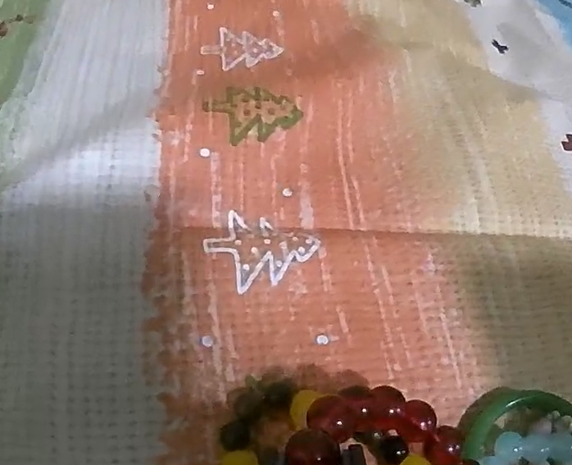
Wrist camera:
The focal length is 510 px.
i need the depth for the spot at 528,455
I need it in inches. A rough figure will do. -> 6
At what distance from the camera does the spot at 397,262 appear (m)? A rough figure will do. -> 0.19
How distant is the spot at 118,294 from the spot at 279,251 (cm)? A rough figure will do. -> 6
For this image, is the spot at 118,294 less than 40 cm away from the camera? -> yes
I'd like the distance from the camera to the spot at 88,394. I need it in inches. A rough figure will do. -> 6
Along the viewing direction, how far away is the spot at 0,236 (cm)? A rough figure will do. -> 17
